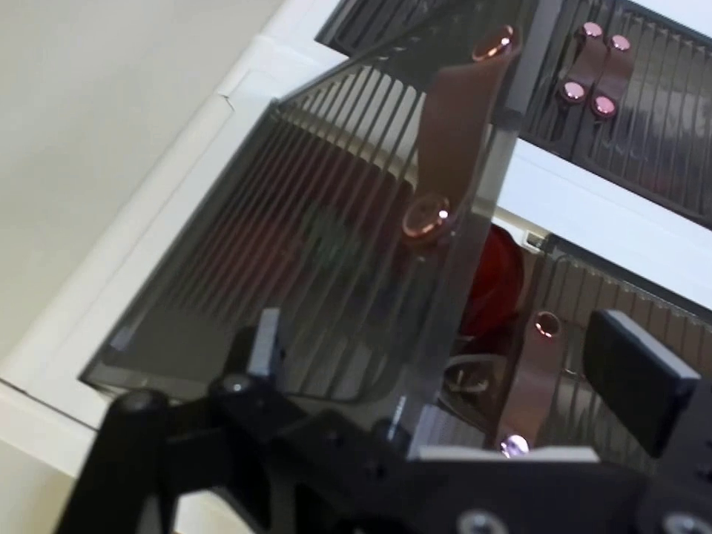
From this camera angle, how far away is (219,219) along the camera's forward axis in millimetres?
313

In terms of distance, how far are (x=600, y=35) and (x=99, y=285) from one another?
41.5 centimetres

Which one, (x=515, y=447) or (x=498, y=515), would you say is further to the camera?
(x=515, y=447)

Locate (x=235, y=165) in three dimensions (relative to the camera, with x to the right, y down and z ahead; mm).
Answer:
(-75, -63, 334)

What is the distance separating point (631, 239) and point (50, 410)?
1.150 ft

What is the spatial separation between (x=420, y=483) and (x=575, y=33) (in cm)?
45.5

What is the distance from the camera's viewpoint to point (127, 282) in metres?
0.284

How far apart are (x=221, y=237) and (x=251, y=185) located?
0.136 ft

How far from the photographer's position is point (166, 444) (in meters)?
0.097

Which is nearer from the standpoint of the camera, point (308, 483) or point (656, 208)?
point (308, 483)

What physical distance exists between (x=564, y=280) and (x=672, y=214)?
0.331 feet

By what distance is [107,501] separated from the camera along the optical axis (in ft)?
0.271

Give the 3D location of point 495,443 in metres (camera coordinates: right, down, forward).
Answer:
(0.072, 0.092, 0.286)

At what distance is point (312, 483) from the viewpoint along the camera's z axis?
0.088m

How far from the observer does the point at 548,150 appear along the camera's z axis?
39.0cm

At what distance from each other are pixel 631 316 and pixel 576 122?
151 millimetres

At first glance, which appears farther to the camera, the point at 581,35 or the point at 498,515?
the point at 581,35

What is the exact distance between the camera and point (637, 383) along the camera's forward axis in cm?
13.8

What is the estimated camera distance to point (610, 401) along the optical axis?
0.493 ft

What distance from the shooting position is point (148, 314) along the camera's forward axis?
0.278 m

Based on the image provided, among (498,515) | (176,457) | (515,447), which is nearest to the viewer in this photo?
(498,515)

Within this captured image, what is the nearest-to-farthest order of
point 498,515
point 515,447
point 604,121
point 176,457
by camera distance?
point 498,515, point 176,457, point 515,447, point 604,121

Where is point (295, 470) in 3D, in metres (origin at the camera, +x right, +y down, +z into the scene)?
(-0.010, 0.034, 0.091)
